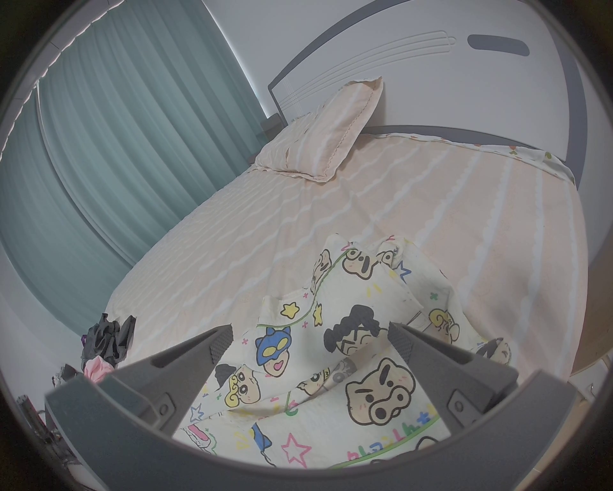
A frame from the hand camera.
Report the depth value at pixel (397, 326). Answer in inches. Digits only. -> 3.3
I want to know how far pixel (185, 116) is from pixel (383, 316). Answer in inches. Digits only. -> 64.3
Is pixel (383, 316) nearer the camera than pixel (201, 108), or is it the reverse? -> pixel (383, 316)
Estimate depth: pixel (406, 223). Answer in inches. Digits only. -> 8.3
